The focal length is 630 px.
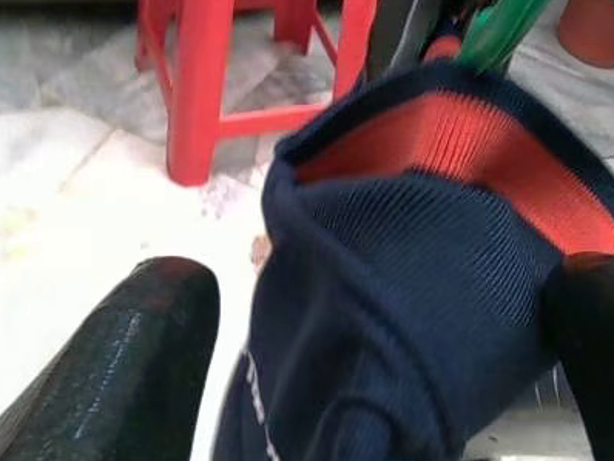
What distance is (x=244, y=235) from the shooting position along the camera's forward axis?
1035mm

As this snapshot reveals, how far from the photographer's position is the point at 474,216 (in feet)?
0.345

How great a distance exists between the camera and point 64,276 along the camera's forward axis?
917 mm

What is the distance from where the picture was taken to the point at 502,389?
9.9 cm

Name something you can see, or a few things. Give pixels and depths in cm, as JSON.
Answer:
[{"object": "red collar", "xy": [462, 147], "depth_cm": 11.3}]

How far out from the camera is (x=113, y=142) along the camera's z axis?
1.079 m

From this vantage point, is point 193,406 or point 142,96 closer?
point 193,406

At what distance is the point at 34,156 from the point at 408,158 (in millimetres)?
1026

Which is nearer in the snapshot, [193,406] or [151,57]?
[193,406]

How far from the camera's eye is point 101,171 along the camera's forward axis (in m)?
1.039

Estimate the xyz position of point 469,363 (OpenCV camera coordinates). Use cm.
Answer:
(2.6, 2.1, 9.7)

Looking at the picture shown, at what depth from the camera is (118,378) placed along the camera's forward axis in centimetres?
6.5

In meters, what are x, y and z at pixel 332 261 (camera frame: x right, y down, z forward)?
(0.005, 0.005, 0.107)

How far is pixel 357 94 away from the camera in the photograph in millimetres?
119

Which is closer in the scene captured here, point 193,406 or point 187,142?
point 193,406

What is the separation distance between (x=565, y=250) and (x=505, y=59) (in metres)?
0.038

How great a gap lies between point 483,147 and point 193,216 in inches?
37.05

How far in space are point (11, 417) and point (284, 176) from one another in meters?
0.074
